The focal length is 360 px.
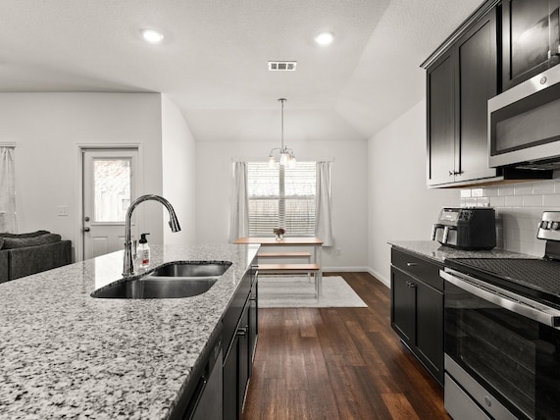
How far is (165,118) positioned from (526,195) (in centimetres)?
411

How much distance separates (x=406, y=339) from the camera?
281 cm

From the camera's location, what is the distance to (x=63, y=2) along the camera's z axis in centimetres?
265

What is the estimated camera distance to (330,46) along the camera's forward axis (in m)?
3.36

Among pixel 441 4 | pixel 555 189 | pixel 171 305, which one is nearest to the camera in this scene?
pixel 171 305

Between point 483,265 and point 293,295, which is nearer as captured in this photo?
point 483,265

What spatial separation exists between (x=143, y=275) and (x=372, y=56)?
2.98 meters

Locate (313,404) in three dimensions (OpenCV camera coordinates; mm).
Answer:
(202, 1178, 2199)

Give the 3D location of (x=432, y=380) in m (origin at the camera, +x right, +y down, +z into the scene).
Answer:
(1.05, 1.17, 2.49)

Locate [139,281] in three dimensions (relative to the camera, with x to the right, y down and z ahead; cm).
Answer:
(-65, 33, 169)

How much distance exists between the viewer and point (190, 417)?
2.44 feet

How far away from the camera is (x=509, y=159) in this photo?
73.9 inches

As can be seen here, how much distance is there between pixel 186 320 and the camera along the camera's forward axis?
3.16 feet

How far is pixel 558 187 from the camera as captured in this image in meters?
2.04

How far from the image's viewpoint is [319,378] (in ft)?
8.31

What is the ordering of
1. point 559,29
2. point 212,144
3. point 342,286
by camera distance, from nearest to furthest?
point 559,29 → point 342,286 → point 212,144

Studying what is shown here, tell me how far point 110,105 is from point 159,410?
4.85 meters

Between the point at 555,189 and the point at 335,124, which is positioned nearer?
the point at 555,189

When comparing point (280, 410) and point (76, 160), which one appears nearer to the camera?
point (280, 410)

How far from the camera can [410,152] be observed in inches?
178

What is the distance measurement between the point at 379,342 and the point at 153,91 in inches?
154

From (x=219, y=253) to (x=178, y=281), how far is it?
693 mm

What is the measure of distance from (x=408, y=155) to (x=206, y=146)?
366 centimetres
